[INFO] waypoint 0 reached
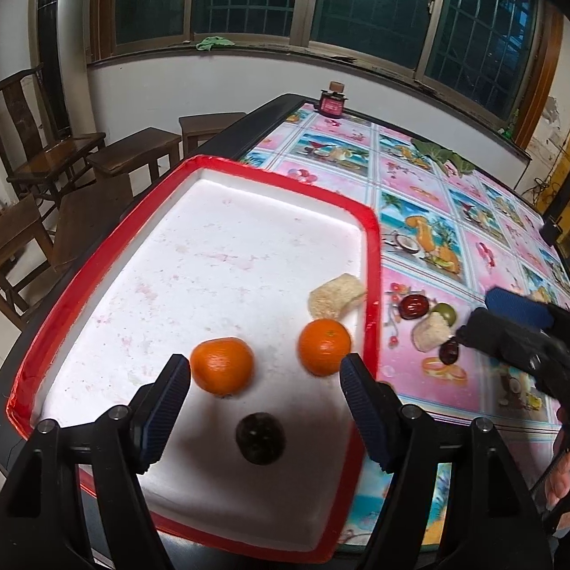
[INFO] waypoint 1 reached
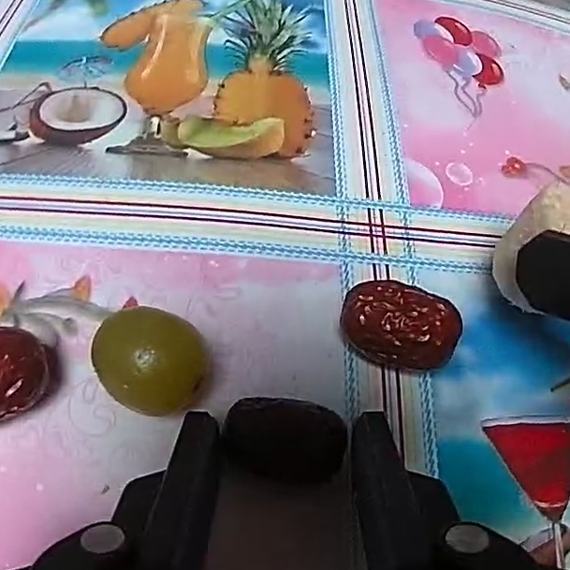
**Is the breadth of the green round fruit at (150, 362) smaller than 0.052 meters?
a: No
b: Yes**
b

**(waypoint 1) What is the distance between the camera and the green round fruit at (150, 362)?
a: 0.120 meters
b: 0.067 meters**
a

